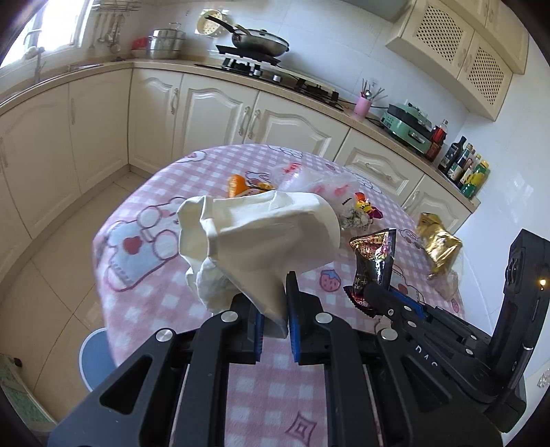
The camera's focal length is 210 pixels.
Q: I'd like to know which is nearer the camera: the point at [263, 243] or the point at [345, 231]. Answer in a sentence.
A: The point at [263, 243] is the nearer one.
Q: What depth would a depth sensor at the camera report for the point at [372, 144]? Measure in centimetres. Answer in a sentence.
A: It's about 78.2 centimeters away.
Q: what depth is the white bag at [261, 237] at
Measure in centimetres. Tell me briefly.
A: About 9.5 centimeters from the camera.
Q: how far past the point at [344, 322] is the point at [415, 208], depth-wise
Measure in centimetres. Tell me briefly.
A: 81.2 centimeters behind.
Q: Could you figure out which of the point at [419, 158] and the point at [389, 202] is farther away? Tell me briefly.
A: The point at [419, 158], by depth.
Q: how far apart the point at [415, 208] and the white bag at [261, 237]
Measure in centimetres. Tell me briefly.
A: 105.9 centimeters
